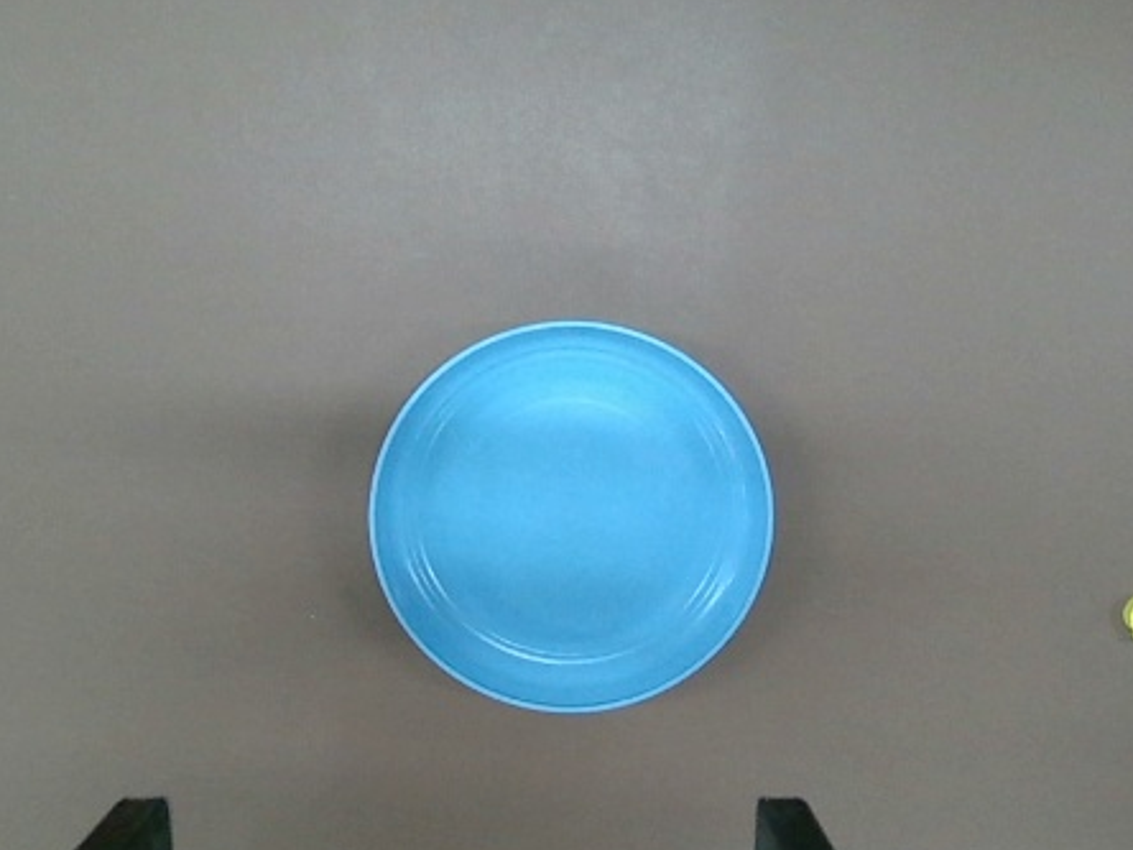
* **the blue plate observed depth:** 50.8 cm
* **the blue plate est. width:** 19.8 cm
